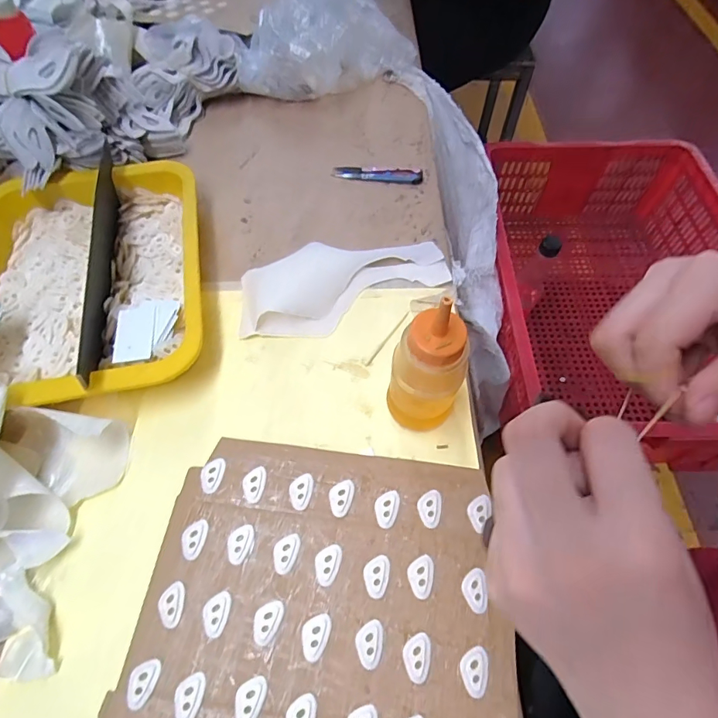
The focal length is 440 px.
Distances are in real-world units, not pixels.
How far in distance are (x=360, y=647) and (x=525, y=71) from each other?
1252 mm

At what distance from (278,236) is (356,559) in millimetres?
306

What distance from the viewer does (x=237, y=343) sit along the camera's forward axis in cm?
38.2

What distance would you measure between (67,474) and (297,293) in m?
0.228

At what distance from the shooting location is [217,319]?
15.56 inches

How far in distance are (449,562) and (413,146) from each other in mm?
441

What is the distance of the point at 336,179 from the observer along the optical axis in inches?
19.24

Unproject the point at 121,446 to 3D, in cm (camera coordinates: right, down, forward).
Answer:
(-18.2, 6.6, 33.9)

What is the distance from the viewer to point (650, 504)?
0.146 metres

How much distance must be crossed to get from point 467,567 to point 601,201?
2.953 ft

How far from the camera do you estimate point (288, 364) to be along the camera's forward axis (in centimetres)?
37.7

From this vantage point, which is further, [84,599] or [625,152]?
[625,152]

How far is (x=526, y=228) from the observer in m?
0.976

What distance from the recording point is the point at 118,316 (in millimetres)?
357

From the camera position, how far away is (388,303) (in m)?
0.408

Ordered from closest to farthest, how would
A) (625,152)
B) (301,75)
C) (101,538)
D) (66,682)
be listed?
(66,682)
(101,538)
(301,75)
(625,152)

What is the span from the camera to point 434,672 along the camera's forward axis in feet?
0.887

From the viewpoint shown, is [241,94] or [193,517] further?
[241,94]

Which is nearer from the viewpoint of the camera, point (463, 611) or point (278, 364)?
point (463, 611)

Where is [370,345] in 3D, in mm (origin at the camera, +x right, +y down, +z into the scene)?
(10, -12, 386)

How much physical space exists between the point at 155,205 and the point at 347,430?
0.302 meters

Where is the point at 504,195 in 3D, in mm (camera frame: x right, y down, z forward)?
(304, -341, 925)

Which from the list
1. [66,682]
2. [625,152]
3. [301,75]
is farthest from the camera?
[625,152]
